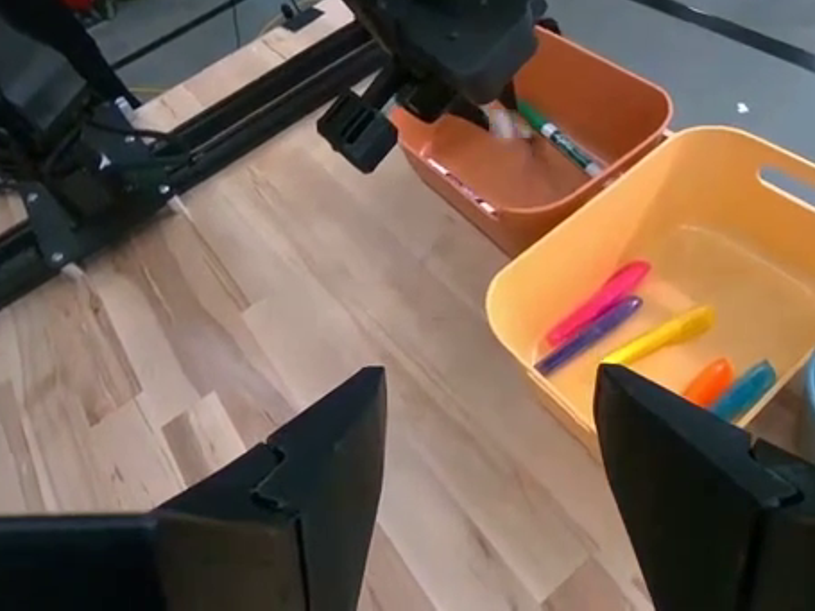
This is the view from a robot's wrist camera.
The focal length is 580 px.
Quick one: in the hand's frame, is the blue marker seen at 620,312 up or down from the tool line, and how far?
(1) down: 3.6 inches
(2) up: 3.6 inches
1
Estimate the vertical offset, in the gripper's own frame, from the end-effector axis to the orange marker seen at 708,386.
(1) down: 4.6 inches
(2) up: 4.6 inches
1
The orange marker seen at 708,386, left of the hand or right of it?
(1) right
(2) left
1
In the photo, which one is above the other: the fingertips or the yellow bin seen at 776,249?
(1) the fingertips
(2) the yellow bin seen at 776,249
2
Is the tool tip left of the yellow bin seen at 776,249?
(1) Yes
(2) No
1
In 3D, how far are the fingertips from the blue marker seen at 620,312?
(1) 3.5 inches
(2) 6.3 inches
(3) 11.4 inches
3
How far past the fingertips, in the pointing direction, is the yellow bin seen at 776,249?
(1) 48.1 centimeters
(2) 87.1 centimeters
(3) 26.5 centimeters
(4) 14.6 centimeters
3
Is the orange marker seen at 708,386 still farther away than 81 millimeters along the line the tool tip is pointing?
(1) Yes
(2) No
1
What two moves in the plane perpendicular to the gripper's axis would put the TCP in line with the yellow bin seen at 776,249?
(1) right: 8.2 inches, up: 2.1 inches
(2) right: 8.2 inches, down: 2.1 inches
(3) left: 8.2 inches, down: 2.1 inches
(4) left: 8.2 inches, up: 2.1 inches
2
